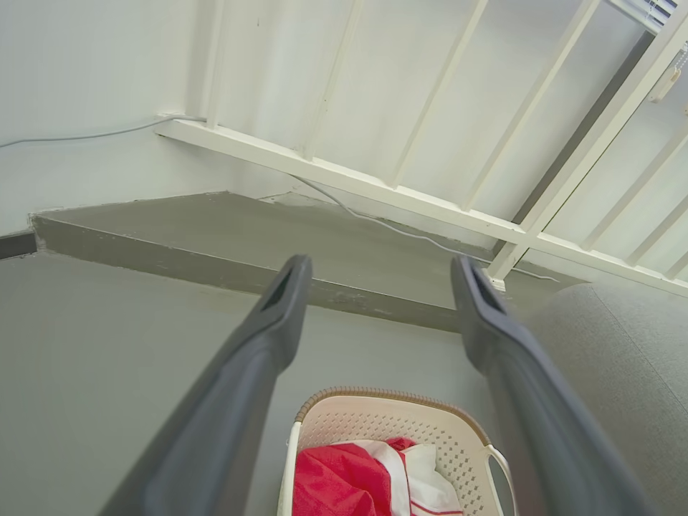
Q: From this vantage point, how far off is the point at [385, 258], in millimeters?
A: 893 millimeters
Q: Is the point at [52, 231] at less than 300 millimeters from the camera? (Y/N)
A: N
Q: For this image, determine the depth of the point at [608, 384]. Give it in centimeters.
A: 49.4 centimeters
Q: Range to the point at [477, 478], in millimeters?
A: 470 millimeters
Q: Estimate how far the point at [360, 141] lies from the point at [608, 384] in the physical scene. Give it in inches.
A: 30.8 inches
